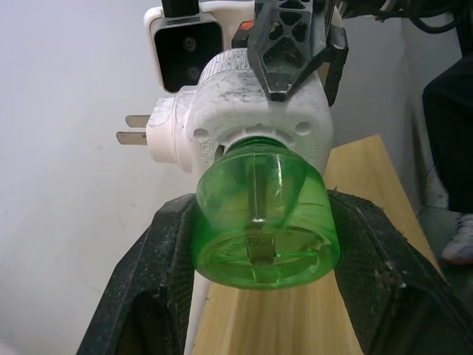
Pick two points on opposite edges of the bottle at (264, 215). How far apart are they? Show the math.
Actual span ≈ 3.8 cm
Endpoints: (196, 215), (332, 215)
Span in pixels = 332 - 196 = 136 px
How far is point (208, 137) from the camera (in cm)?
10.1
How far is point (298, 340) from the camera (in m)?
0.320
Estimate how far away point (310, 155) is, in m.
0.103
